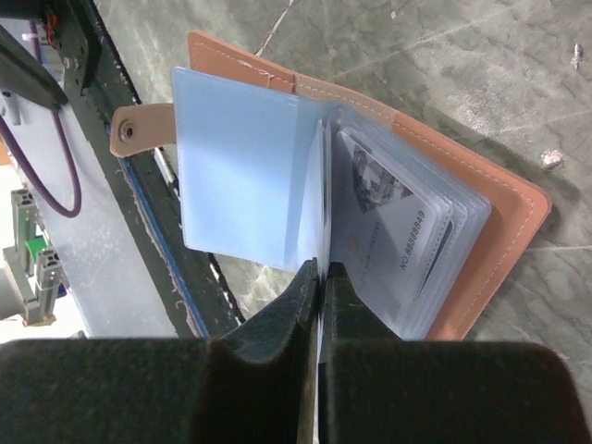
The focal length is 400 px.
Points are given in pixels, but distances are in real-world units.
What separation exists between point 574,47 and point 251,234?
144 mm

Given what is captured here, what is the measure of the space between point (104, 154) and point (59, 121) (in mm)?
132

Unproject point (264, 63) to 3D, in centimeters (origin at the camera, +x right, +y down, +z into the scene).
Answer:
(-1.2, -6.2, 15.9)

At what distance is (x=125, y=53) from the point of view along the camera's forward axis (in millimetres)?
318

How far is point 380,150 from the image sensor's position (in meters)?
0.128

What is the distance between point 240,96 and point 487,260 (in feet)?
0.347

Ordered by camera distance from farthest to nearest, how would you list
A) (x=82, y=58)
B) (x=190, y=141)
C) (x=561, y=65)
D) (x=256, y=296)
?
(x=82, y=58) > (x=256, y=296) > (x=190, y=141) > (x=561, y=65)

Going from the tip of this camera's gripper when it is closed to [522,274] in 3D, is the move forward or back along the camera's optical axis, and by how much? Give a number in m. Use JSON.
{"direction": "back", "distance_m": 0.020}

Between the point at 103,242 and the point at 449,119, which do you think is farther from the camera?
the point at 103,242

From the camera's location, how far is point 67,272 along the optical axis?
0.693 metres

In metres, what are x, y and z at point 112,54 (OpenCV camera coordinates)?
(-0.144, -0.133, 0.333)

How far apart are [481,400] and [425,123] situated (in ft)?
0.423

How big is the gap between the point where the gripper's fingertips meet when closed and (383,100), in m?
0.070

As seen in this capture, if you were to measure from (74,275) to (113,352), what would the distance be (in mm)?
715

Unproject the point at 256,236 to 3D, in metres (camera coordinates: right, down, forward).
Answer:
(-0.018, 0.007, 0.193)

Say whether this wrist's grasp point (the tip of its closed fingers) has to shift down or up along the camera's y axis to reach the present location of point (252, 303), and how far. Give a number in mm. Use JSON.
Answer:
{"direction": "down", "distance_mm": 36}

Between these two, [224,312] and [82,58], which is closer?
[224,312]

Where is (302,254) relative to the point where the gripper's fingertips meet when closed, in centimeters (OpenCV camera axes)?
(-0.8, -0.3, 3.6)

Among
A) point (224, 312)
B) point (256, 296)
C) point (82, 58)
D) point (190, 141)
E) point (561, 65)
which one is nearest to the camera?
point (561, 65)

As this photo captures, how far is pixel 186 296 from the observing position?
0.344 m

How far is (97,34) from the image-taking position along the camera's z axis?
1.127 feet

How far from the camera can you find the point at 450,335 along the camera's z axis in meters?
0.141

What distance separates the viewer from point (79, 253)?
0.597 m

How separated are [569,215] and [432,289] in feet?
0.155

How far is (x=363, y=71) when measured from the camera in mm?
157

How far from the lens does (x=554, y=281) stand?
4.79 inches

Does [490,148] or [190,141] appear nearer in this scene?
[490,148]
